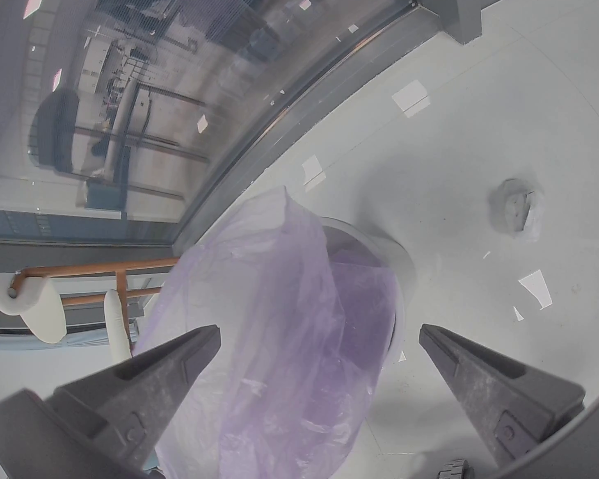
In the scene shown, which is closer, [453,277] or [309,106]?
[453,277]

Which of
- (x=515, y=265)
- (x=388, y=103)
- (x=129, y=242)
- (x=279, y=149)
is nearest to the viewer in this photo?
(x=515, y=265)

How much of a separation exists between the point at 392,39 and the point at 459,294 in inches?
23.56

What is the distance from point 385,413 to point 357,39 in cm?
97.3

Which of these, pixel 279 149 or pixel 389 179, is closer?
pixel 389 179

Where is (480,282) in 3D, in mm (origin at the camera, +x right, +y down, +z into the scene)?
(337, 88, 311)

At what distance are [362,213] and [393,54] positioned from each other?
41.1cm

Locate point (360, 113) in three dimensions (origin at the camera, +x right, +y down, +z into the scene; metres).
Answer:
(0.150, -0.316, 0.464)

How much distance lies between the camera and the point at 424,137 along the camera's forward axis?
0.37 meters

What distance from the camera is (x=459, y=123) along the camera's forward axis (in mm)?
323

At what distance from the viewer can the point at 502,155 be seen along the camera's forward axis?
0.901 feet

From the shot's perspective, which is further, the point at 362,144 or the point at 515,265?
the point at 362,144

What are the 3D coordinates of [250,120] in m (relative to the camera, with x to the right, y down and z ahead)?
(-0.162, -0.373, 0.609)

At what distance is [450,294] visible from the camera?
1.144 ft

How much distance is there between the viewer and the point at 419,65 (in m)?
0.36

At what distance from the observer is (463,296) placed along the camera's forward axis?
0.33m

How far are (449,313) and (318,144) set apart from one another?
20.27 inches

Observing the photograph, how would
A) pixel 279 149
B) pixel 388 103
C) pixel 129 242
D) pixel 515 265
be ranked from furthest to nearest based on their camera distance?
pixel 129 242, pixel 279 149, pixel 388 103, pixel 515 265

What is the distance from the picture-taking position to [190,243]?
97.9cm

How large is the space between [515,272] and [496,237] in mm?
75

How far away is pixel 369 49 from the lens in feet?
1.27

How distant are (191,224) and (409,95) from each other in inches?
37.30

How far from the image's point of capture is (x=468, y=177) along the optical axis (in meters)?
0.32
